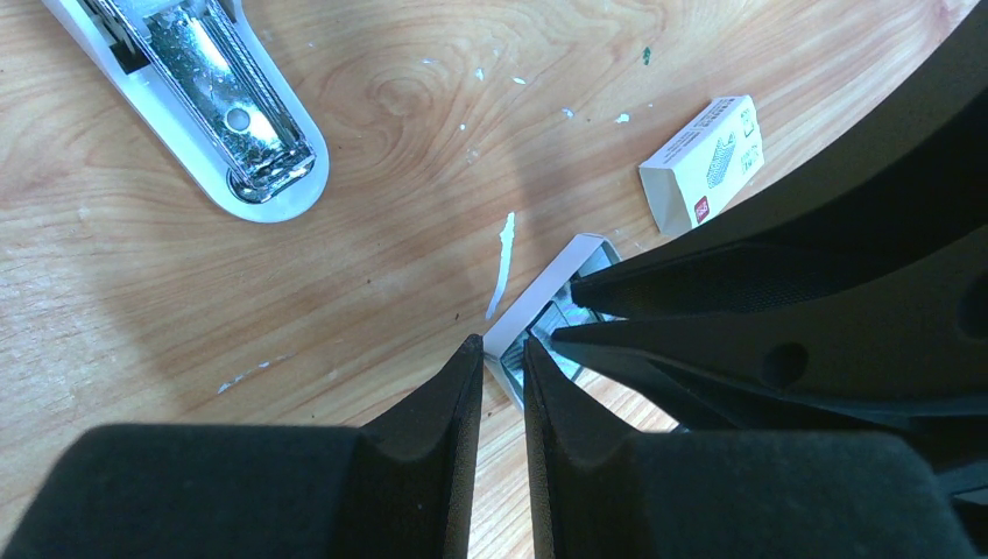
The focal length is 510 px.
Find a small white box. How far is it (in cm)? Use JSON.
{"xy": [698, 171], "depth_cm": 18.1}
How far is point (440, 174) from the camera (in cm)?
14.1
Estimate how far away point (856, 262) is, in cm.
9.9
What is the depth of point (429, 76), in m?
0.135
